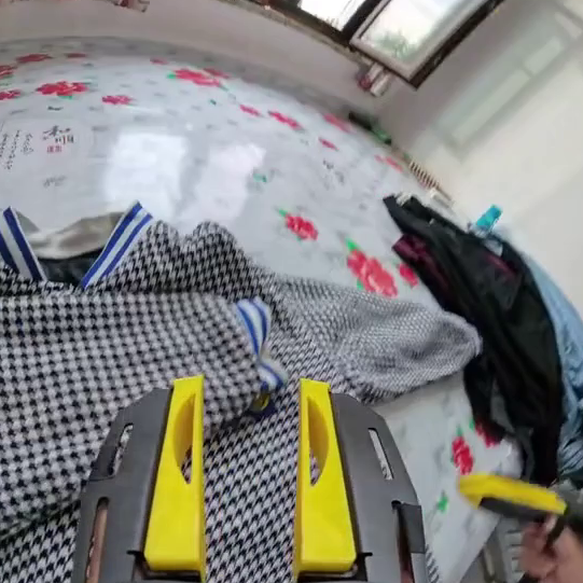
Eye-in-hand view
Measured from the camera, the surface at [421, 482] is 0.380 metres away.
Along the camera's viewing axis, the surface at [424, 484] is 0.379 metres out.
The surface at [228, 245] has a depth from the camera of 0.408 metres.
The segment joining the surface at [228, 245] and the surface at [93, 293] has a length of 0.186 metres.
The surface at [93, 293] sits 0.286 metres from the camera.
In the real scene, the surface at [424, 484] and the surface at [241, 386] are separated by 0.338 metres, point to point.
